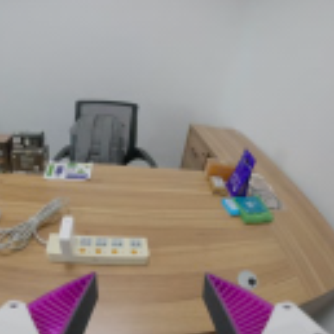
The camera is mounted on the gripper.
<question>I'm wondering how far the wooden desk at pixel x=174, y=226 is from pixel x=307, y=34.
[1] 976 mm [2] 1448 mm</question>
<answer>[2] 1448 mm</answer>
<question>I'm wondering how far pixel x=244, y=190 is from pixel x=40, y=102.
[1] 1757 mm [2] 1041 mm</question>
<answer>[1] 1757 mm</answer>
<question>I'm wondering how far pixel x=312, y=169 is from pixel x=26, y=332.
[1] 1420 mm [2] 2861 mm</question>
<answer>[1] 1420 mm</answer>
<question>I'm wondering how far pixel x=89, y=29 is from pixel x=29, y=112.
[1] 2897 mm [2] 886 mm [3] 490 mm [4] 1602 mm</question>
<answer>[2] 886 mm</answer>
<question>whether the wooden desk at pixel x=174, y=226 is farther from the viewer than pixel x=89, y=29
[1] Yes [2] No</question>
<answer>[2] No</answer>
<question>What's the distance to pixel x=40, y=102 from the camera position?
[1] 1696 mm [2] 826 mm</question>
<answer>[1] 1696 mm</answer>
